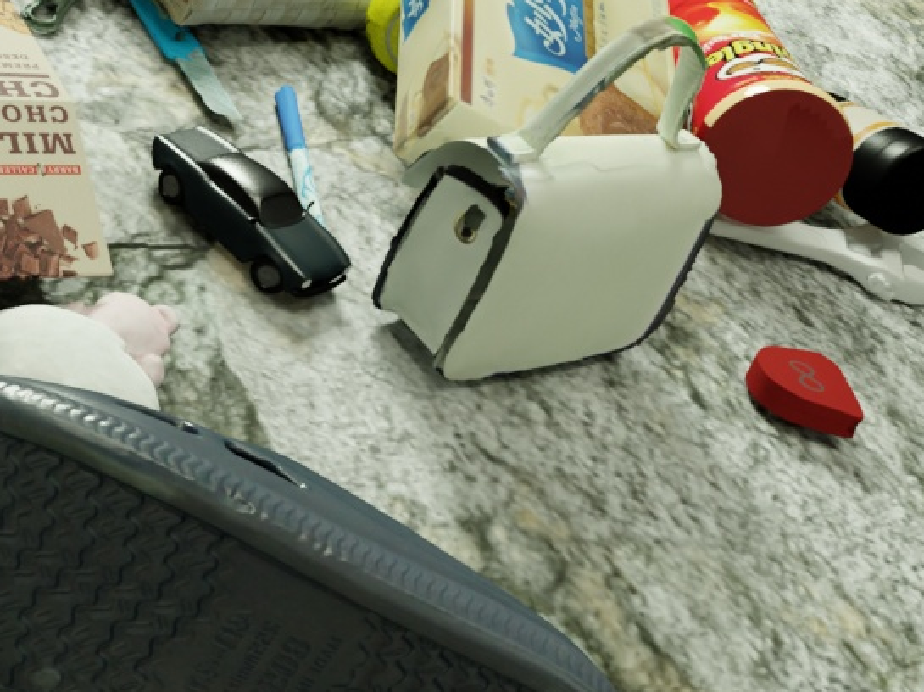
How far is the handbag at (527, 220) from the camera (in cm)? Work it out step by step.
Opposite edges: (373, 292), (694, 95)
Real size across the view ≈ 17.0 cm
Size in pixels = √((694 − 373)² + (292 − 95)²) = 377 px
Focal length ≈ 1560 px
Depth = focal length × real size ÷ size in pixels = 1560 × 17.0 ÷ 377 = 70.3 cm
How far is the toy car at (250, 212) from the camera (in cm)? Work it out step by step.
Opposite edges: (165, 133), (330, 291)
Real size across the view ≈ 10.6 cm
Size in pixels = √((330 − 165)² + (291 − 133)²) = 228 px
Depth = focal length × real size ÷ size in pixels = 1560 × 10.6 ÷ 228 = 72.5 cm
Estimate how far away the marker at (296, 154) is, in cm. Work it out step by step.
Opposite edges: (281, 86), (311, 216)
Real size across the view ≈ 6.8 cm
Size in pixels = √((311 − 281)² + (216 − 86)²) = 133 px
Depth = focal length × real size ÷ size in pixels = 1560 × 6.8 ÷ 133 = 79.8 cm
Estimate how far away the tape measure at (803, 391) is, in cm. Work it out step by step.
Opposite edges: (745, 380), (862, 411)
Real size across the view ≈ 6.0 cm
Size in pixels = √((862 − 745)² + (411 − 380)²) = 121 px
Depth = focal length × real size ÷ size in pixels = 1560 × 6.0 ÷ 121 = 77.4 cm
